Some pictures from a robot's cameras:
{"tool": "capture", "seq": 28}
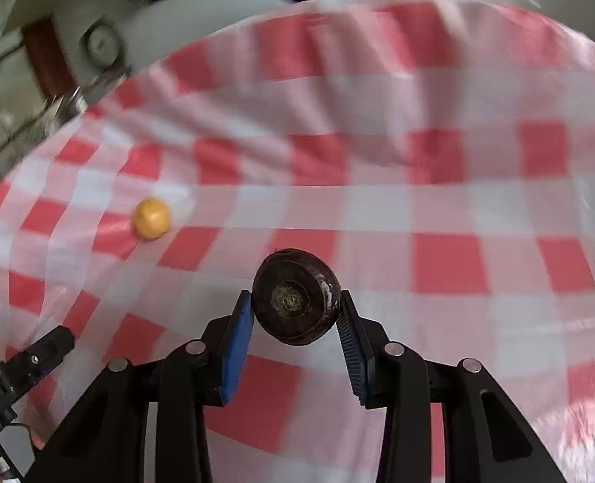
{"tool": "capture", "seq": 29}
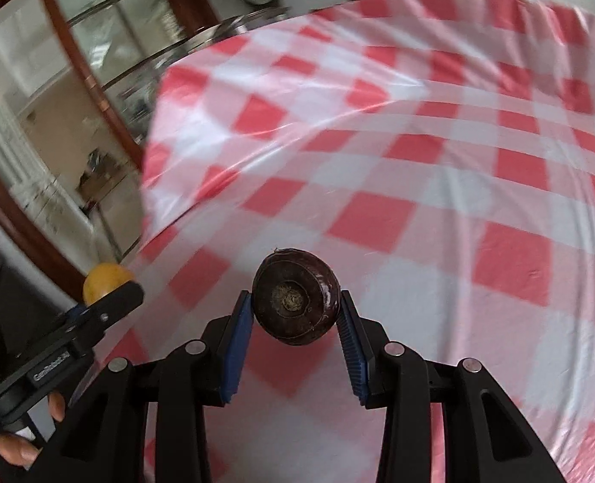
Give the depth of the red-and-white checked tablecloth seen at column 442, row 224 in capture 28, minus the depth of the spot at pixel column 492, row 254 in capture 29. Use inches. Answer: 2.0 inches
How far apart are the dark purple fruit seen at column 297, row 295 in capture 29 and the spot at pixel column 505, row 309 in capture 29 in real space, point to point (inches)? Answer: 4.7 inches
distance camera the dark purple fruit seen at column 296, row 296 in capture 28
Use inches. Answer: 4.4 inches
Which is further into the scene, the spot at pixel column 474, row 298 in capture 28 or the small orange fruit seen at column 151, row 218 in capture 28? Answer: the small orange fruit seen at column 151, row 218 in capture 28
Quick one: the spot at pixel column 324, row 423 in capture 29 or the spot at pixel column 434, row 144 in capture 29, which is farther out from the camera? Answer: the spot at pixel column 434, row 144 in capture 29
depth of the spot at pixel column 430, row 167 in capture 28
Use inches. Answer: 8.3 inches
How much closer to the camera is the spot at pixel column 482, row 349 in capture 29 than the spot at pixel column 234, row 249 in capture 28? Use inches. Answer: 4.6 inches
